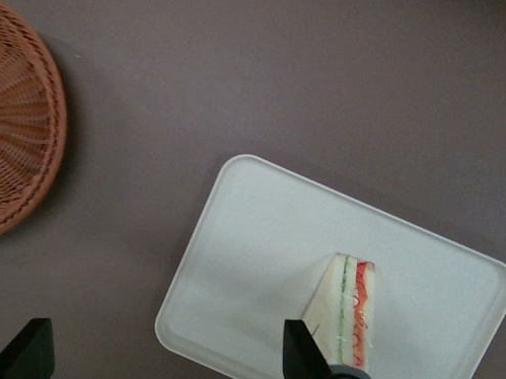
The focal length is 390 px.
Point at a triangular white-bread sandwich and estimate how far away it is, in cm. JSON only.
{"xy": [338, 318], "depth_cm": 41.2}
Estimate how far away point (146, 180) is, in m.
0.491
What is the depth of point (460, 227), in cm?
46.3
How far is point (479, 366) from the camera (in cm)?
47.5
